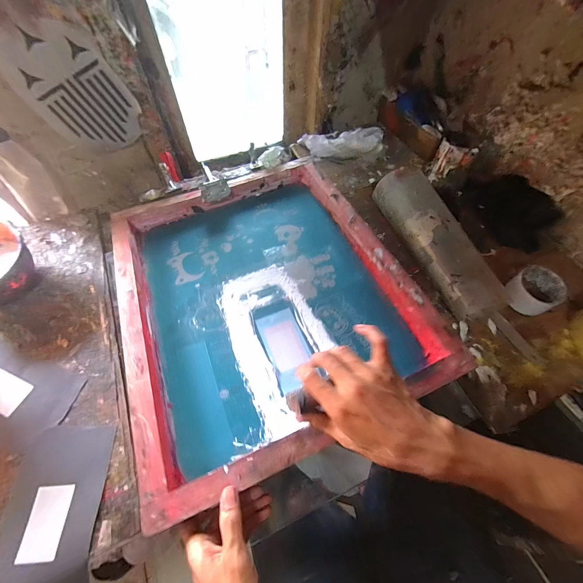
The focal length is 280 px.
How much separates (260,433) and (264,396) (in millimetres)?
49

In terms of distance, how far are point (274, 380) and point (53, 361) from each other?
14.85 inches

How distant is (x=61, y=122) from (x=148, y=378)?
515mm

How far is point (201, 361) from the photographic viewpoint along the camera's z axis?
1.446 feet

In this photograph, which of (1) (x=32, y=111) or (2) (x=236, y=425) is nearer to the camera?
(2) (x=236, y=425)

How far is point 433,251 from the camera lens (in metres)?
0.531

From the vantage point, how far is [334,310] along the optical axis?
19.06 inches

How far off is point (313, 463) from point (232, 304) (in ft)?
1.337

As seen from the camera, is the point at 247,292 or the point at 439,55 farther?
the point at 439,55

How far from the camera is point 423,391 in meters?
0.374

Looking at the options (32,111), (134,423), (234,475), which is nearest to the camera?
(234,475)

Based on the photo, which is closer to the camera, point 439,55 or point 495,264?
point 495,264

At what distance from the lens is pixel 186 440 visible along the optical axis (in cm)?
37.6

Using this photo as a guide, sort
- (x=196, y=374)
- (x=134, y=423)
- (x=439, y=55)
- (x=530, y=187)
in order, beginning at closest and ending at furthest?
1. (x=134, y=423)
2. (x=196, y=374)
3. (x=530, y=187)
4. (x=439, y=55)

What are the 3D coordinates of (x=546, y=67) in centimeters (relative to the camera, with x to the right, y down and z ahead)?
(48.3, -42.4, 53.7)

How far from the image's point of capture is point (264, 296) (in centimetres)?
50.4

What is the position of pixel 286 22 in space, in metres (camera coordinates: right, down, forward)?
(-0.012, -0.607, 0.639)

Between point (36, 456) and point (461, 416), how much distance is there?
25.15 inches

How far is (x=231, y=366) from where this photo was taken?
1.428 ft

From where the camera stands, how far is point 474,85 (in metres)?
0.664

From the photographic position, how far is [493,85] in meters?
0.630

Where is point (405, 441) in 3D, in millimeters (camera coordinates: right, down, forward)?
(103, 136, 256)

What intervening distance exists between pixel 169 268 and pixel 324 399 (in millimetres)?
401
